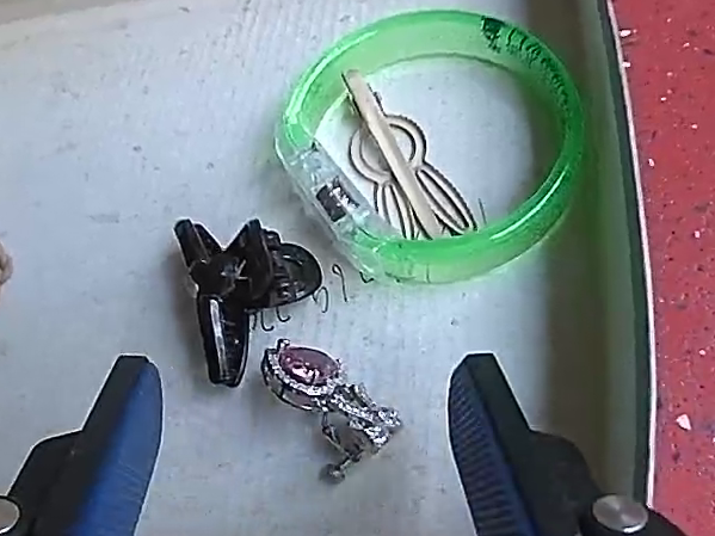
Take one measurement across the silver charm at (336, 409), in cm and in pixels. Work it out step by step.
Physical size ≈ 3.1 cm
Edges: (284, 340), (370, 455)
Apparent size = √((370 − 284)² + (455 − 340)²) = 144 px
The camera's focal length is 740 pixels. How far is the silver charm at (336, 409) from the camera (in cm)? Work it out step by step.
Depth = focal length × physical size / apparent size = 740 × 3.1 / 144 = 15.9 cm
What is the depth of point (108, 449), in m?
0.093
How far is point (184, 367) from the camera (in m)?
0.173
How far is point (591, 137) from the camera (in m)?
0.164
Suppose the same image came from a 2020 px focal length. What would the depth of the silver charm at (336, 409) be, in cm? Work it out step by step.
Depth = focal length × physical size / apparent size = 2020 × 3.1 / 144 = 43.5 cm
